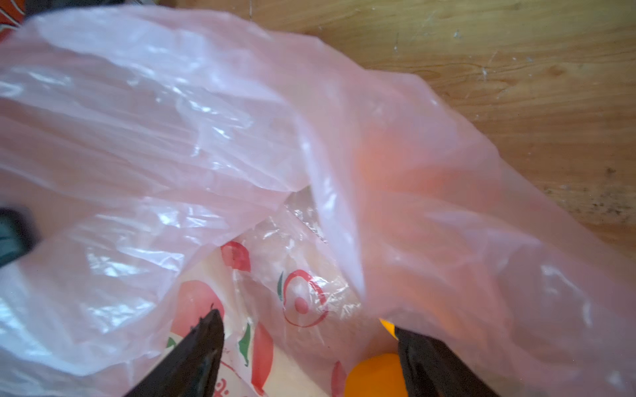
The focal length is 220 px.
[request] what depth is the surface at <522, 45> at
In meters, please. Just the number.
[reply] 0.18
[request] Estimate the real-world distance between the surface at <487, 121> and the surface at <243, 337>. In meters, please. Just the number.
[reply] 0.29
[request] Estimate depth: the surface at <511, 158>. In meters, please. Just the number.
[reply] 0.18
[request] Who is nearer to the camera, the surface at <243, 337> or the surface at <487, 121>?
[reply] surface at <487, 121>
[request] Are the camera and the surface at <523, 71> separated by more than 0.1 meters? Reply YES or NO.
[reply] YES
